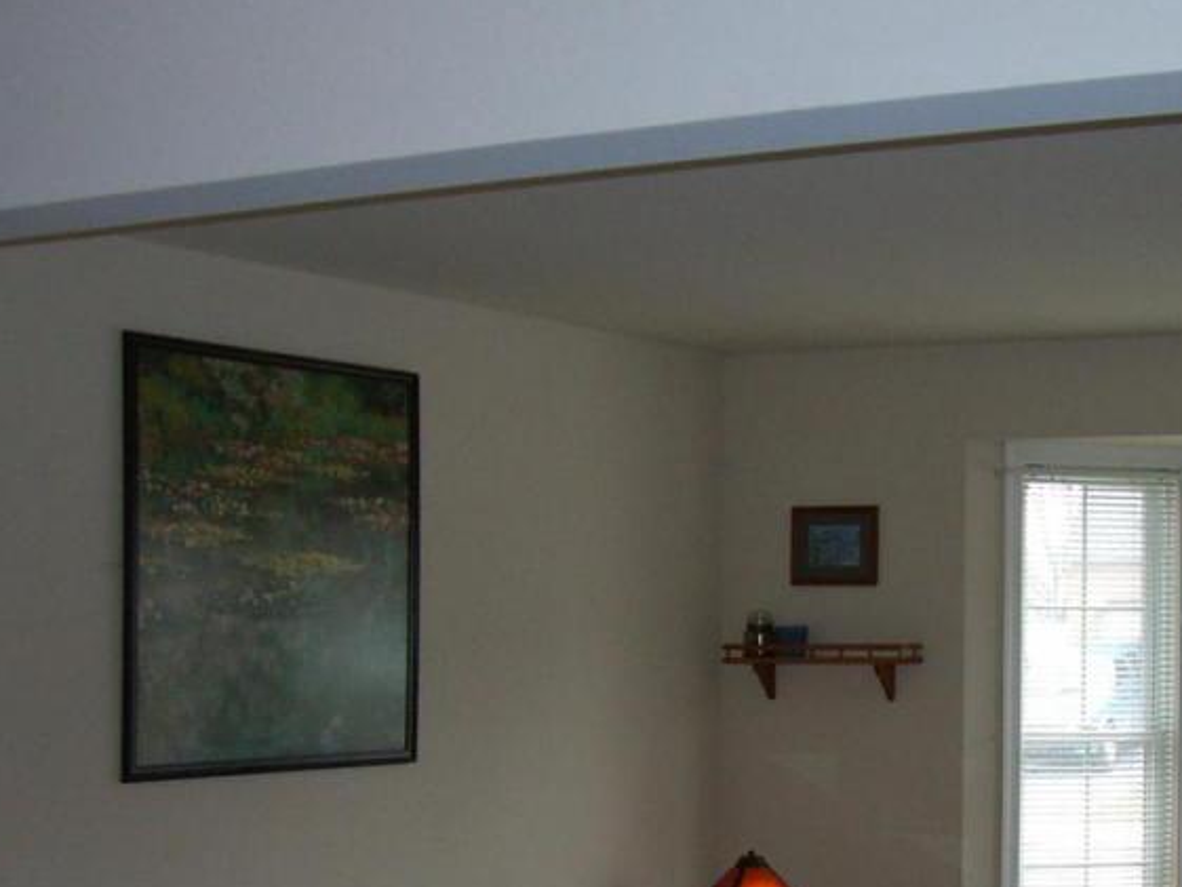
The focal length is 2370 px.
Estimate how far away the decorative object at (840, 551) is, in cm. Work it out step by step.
Edge pixels: (788, 546), (880, 546)
Actual size ≈ 27.5 cm
Apparent size = 880 - 788 = 92 px
Depth = focal length * actual size / apparent size = 2370 * 27.5 / 92 = 708.4 cm
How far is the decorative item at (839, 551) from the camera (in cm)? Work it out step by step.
Edge pixels: (788, 544), (880, 544)
Actual size ≈ 27.4 cm
Apparent size = 880 - 788 = 92 px
Depth = focal length * actual size / apparent size = 2370 * 27.4 / 92 = 705.8 cm
